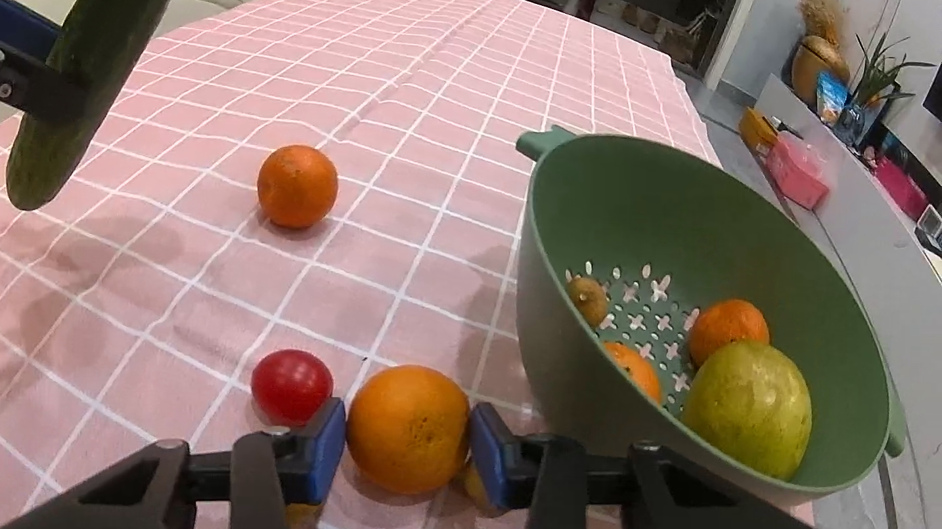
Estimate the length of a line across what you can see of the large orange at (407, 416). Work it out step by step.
Physical size ~ 4.4 cm
Edges: (407, 365), (407, 494)
Size in the image = 494 - 365 = 129 px
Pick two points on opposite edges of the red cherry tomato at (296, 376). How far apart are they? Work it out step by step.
Physical size ~ 2.8 cm
Edges: (264, 412), (315, 356)
Size in the image = sqrt((315 - 264)**2 + (412 - 356)**2) = 76 px
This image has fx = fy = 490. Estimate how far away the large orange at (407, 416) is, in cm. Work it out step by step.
Distance = focal length * physical size / size in the image = 490 * 4.4 / 129 = 16.7 cm
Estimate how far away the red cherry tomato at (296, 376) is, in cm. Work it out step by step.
Distance = focal length * physical size / size in the image = 490 * 2.8 / 76 = 18.1 cm
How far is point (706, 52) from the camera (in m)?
2.25
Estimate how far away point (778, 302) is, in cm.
21.7
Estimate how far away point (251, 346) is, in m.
0.20
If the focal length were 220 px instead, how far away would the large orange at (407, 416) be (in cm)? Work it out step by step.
Distance = focal length * physical size / size in the image = 220 * 4.4 / 129 = 7.5 cm
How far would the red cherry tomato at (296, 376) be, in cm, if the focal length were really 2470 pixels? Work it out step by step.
Distance = focal length * physical size / size in the image = 2470 * 2.8 / 76 = 91.0 cm
